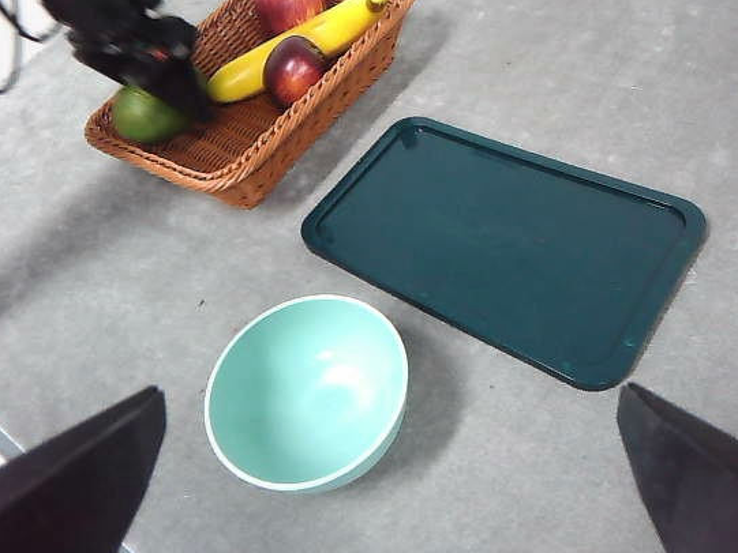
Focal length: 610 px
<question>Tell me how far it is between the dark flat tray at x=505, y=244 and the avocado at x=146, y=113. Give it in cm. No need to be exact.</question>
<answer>33 centimeters</answer>
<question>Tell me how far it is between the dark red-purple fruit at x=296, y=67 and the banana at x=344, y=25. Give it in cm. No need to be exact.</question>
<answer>7 centimeters</answer>
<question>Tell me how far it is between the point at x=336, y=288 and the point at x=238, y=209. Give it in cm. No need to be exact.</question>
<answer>13 centimeters</answer>
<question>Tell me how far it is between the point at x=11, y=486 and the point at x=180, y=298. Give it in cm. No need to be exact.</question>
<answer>42 centimeters</answer>
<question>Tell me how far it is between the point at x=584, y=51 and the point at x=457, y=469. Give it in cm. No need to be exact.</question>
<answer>40 centimeters</answer>
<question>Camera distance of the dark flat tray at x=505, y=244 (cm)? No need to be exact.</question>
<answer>44 centimeters</answer>
